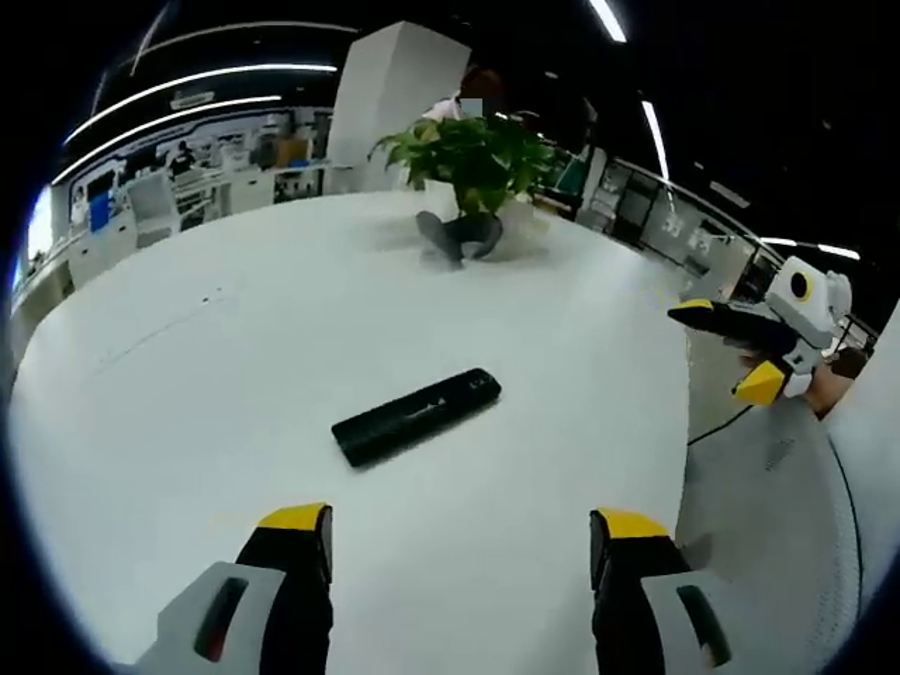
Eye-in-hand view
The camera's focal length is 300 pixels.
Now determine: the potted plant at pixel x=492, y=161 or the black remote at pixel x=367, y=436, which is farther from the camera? The potted plant
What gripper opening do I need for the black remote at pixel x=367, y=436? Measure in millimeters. 35 mm
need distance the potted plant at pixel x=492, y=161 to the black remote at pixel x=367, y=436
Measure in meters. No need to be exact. 0.50 m
